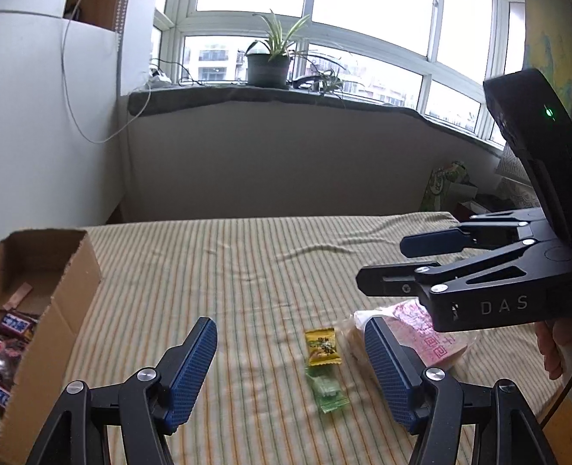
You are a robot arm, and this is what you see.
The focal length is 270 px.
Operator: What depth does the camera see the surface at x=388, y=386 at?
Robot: 7.5 cm.
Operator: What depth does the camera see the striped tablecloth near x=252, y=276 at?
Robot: 29.0 cm.
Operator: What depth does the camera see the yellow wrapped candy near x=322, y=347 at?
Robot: 21.0 cm.
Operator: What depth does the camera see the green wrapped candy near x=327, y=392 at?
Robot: 17.8 cm.
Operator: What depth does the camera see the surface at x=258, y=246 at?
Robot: 33.7 cm.
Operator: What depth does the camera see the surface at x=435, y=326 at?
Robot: 8.9 cm.
